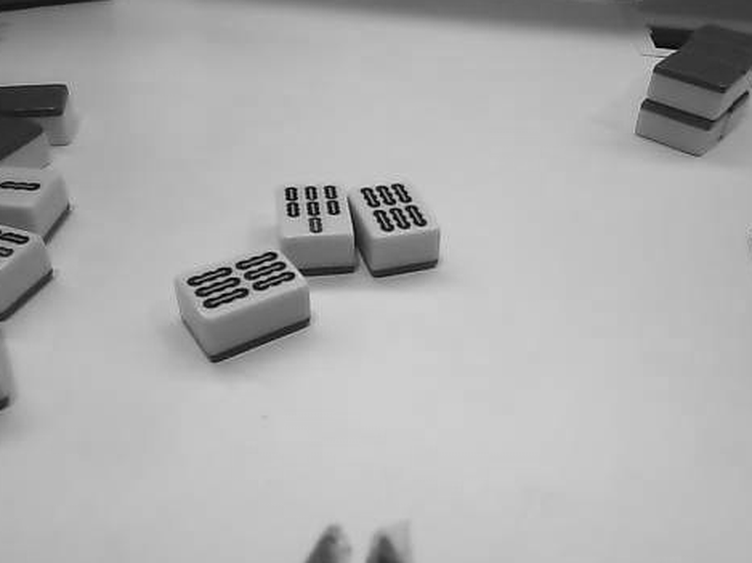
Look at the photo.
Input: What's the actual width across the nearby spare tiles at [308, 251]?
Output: roughly 33 mm
